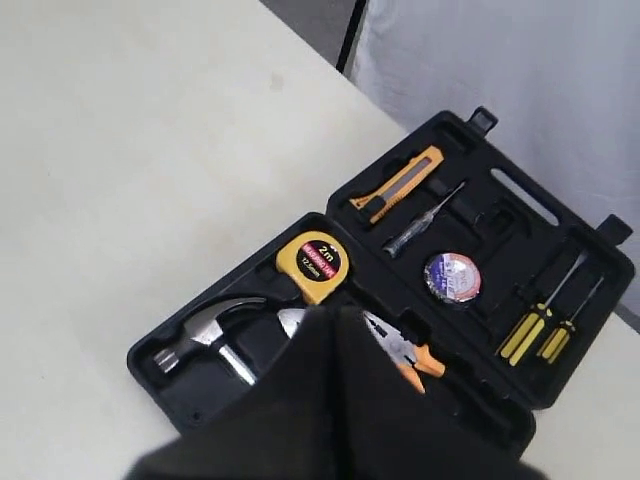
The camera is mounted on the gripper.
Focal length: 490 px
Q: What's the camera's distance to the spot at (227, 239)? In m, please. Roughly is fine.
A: 0.47
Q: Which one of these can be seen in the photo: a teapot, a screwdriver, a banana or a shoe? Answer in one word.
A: Screwdriver
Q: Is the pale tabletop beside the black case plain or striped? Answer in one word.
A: Plain
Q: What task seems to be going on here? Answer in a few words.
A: Handling tools in a toolbox
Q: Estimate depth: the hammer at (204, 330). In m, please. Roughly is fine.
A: 0.39
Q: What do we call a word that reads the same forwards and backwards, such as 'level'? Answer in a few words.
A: It's called a palindrome
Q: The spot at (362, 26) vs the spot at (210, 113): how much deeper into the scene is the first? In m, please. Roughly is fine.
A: 0.50
